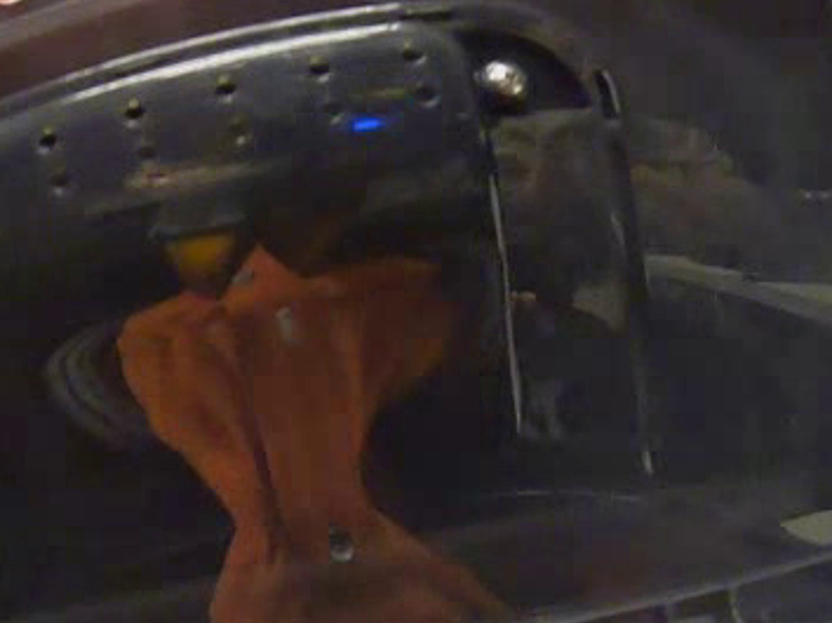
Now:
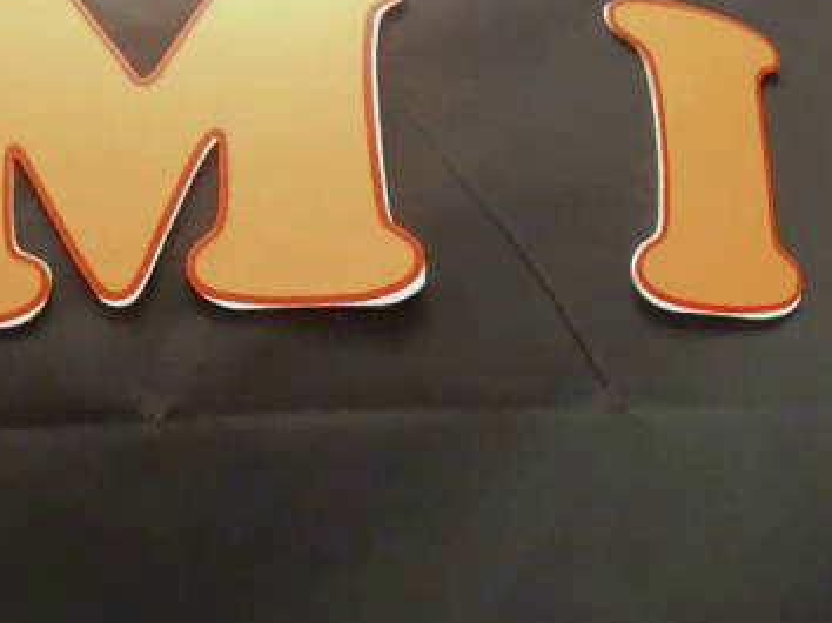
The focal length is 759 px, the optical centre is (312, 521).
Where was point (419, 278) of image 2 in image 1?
out of view
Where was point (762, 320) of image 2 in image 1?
out of view
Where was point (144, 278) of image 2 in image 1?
out of view
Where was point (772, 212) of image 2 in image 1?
out of view
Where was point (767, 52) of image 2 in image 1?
out of view
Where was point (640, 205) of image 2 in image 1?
out of view
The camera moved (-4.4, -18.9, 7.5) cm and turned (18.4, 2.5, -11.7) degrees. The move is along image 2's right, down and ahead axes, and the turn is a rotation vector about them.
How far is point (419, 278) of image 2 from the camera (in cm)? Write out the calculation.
Same point in image 1: out of view, so can't triangulate
Estimated depth ≈ 47.3 cm
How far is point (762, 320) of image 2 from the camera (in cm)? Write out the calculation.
Same point in image 1: out of view, so can't triangulate
Estimated depth ≈ 49.7 cm
